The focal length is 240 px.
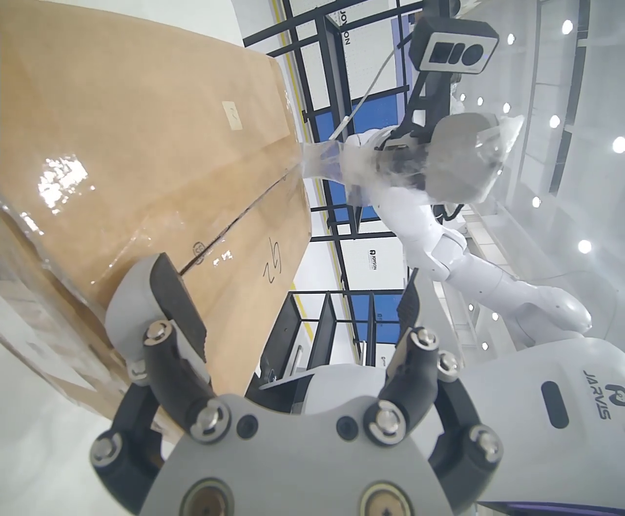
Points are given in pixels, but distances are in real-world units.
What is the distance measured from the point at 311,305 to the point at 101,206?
2.600m

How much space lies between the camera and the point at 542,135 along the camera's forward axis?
3263 millimetres

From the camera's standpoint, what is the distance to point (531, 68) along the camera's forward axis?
311.1 centimetres

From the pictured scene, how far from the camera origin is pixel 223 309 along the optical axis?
0.537ft

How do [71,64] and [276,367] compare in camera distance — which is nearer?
[71,64]

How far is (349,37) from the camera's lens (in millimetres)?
2138

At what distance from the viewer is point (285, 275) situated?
0.891 feet

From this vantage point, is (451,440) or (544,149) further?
(544,149)

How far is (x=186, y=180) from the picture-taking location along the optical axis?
0.134 meters

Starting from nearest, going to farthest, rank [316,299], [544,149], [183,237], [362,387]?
[183,237] < [362,387] < [316,299] < [544,149]

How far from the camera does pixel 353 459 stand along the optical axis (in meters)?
0.050

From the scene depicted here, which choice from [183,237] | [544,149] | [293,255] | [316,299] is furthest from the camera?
[544,149]

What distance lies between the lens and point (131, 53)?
10.1cm

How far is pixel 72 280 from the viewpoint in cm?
8.0

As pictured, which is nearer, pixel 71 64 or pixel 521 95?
pixel 71 64

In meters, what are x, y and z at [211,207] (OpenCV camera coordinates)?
(-0.058, -0.036, 0.154)

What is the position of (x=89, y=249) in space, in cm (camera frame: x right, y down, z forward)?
(-8.0, -0.5, 8.6)

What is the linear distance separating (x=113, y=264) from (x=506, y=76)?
19.062 feet

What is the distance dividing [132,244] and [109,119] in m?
0.053

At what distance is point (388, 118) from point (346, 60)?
71.3cm

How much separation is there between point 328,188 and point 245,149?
10.681 ft

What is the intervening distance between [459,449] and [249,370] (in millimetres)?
161

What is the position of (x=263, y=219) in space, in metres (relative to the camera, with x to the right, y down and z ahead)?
(-0.034, -0.040, 0.223)
